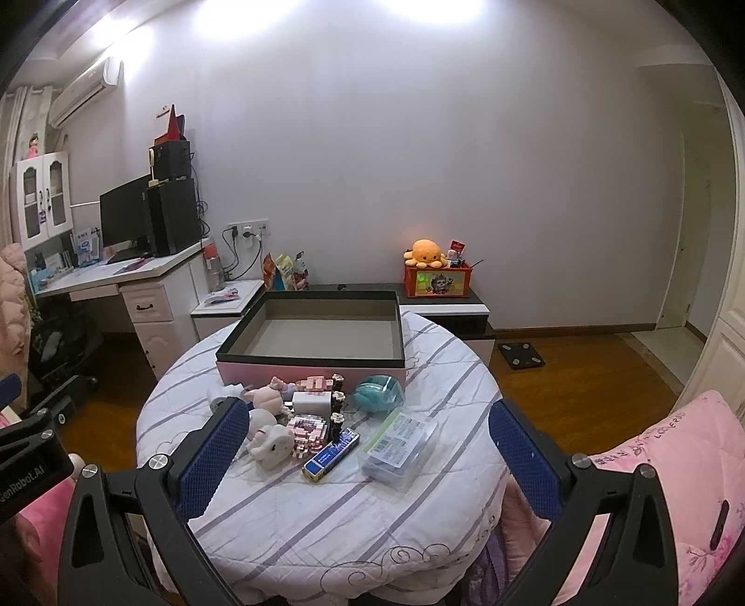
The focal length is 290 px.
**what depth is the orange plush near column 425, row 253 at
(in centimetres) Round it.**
about 132 cm

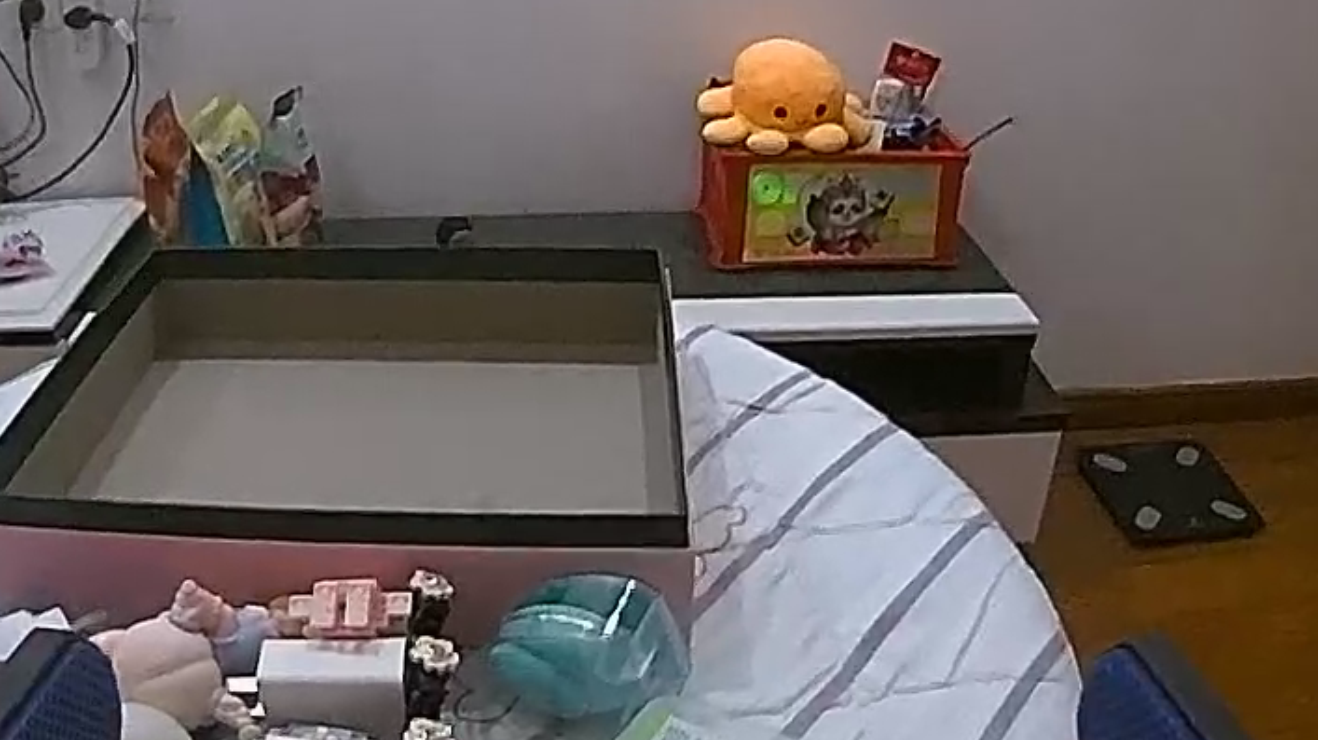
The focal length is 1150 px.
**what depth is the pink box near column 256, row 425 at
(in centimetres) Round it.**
about 53 cm

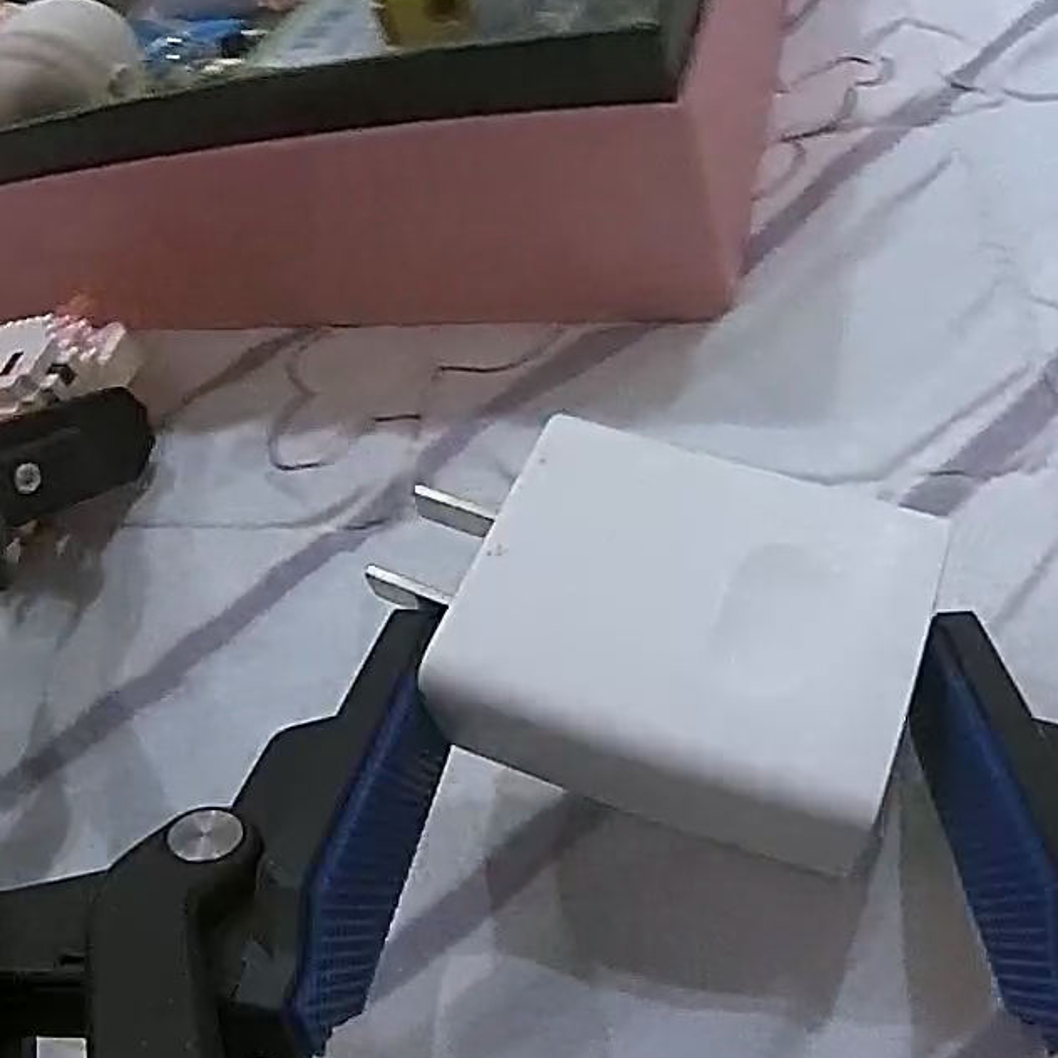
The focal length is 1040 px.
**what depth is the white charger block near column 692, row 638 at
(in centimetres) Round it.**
about 10 cm

